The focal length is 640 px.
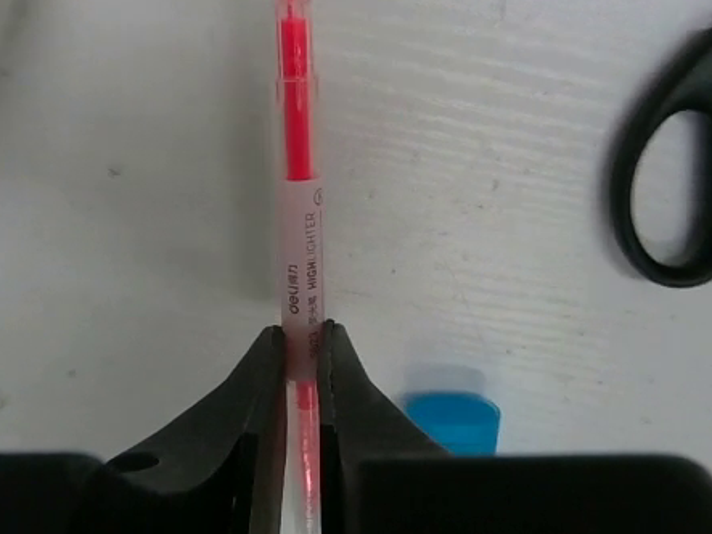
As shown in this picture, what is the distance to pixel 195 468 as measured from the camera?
6.9 centimetres

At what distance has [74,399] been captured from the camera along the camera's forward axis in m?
0.185

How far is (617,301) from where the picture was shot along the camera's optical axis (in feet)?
0.578

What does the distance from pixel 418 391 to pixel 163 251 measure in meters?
0.082

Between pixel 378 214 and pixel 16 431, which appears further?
pixel 16 431

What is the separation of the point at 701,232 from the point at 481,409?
74 millimetres

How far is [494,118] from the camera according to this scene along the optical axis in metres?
0.157

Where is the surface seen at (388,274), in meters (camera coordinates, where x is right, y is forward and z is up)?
(0.008, 0.172, -0.002)

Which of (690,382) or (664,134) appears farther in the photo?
(690,382)

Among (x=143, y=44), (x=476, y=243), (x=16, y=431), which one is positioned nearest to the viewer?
(x=143, y=44)

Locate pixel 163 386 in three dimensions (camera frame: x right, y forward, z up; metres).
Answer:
(-0.057, 0.184, -0.035)

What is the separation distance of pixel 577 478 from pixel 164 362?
6.43 inches

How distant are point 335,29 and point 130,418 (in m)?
0.126

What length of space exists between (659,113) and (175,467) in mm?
135

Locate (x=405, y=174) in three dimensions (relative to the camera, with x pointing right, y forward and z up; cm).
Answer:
(1.2, 16.1, 2.3)

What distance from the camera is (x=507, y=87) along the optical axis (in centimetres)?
15.4

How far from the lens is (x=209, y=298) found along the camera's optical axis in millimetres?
174

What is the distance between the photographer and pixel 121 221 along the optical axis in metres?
0.165

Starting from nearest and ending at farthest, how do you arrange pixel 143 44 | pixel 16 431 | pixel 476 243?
pixel 143 44, pixel 476 243, pixel 16 431

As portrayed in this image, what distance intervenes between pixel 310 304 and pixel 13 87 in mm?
93

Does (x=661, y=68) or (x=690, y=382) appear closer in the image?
(x=661, y=68)

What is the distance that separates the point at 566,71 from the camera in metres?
0.153

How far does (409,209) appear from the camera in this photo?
6.50 inches
